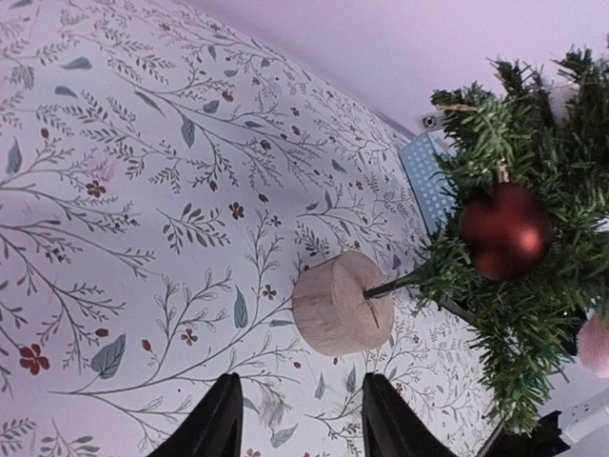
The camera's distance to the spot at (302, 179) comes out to 382 millimeters.
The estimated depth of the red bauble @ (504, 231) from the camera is 124 millimeters.
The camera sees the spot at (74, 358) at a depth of 151 millimeters.
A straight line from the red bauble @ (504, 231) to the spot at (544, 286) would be 41 millimeters long.
